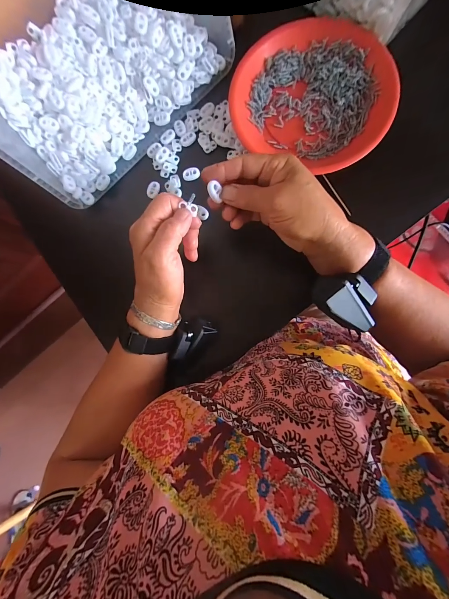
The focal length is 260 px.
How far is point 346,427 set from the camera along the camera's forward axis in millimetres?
170

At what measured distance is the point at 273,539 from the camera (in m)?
0.138

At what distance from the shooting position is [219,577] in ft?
0.438

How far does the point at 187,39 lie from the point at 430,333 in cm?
44.8

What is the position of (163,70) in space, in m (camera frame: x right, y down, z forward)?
(-0.078, -0.292, 0.335)

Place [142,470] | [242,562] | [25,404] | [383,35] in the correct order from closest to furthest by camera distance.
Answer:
[242,562] → [142,470] → [383,35] → [25,404]

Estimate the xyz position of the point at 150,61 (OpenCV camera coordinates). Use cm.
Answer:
(-9.4, -29.9, 33.0)

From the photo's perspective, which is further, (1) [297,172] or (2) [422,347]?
(2) [422,347]

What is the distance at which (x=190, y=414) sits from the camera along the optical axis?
8.60 inches

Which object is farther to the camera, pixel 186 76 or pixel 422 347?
pixel 186 76

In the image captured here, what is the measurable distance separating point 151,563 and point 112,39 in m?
0.507

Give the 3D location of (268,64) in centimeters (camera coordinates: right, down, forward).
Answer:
(5.6, -30.1, 33.6)

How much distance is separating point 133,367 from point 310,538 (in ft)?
0.682

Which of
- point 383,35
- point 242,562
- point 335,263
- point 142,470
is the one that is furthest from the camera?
point 383,35

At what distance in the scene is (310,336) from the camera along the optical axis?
38.3cm

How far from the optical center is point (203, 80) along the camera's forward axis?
1.132ft

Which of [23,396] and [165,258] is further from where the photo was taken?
[23,396]

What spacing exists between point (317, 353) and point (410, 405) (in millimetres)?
75

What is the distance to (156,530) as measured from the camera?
0.153 metres

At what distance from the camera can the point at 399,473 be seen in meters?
0.151

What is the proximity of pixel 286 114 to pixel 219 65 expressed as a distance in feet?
0.360

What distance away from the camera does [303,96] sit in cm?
33.8

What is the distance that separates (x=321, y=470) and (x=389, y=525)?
0.039 meters
